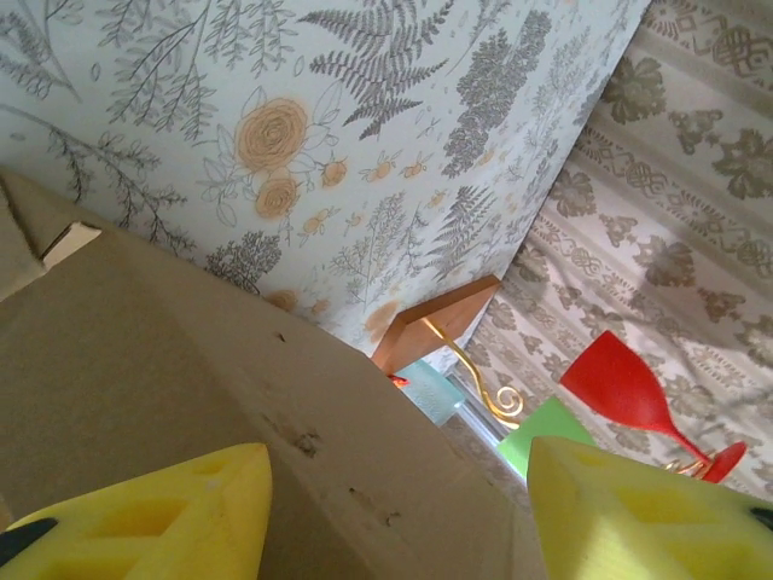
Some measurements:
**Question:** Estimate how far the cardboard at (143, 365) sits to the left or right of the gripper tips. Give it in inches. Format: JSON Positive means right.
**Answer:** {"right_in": -2.9}

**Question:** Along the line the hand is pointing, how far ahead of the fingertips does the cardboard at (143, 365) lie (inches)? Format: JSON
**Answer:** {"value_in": 1.7}

